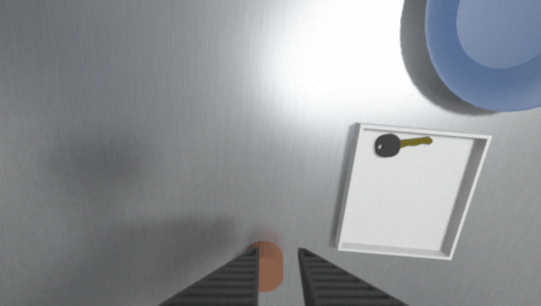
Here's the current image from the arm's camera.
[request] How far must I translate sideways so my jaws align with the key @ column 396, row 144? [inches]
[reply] right: 4.0
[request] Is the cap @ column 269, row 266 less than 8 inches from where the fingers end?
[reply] yes
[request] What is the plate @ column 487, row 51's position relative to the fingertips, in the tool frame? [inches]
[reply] right: 6.4, up: 4.2, forward: 3.5
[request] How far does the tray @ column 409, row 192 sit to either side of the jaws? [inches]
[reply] right: 4.8
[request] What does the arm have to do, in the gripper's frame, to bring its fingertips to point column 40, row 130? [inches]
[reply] left: 7.9, up: 1.8, forward: 4.3
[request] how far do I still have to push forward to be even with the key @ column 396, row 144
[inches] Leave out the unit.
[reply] 3.5
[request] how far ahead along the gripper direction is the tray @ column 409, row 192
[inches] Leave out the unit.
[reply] 3.6
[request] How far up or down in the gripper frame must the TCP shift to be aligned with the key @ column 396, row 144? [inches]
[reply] up: 1.4
